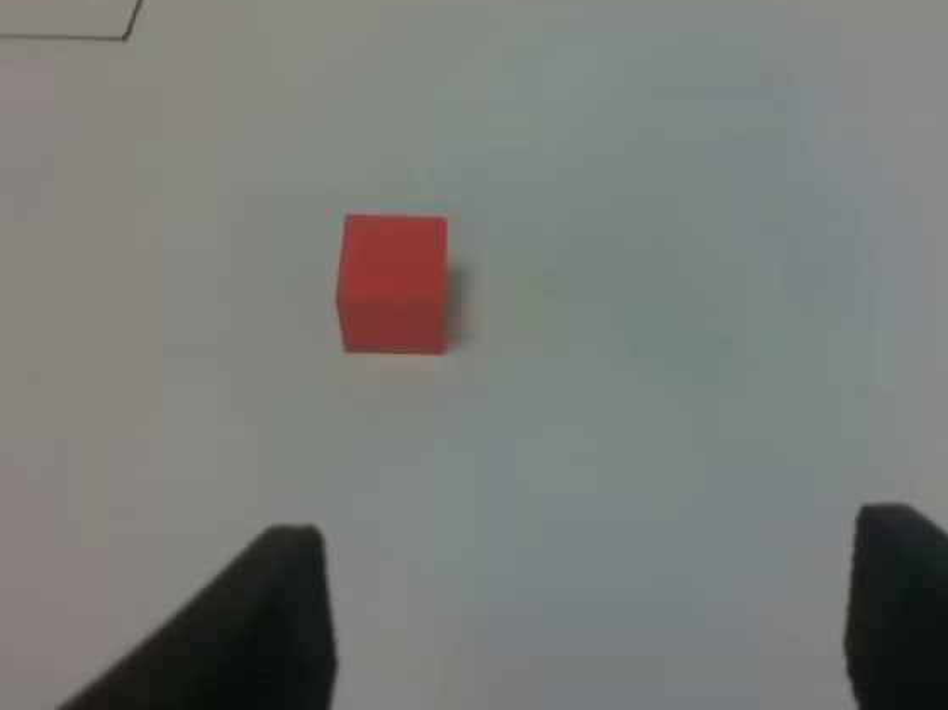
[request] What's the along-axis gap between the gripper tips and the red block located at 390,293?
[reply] 0.26 m
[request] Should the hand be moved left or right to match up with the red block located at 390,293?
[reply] left
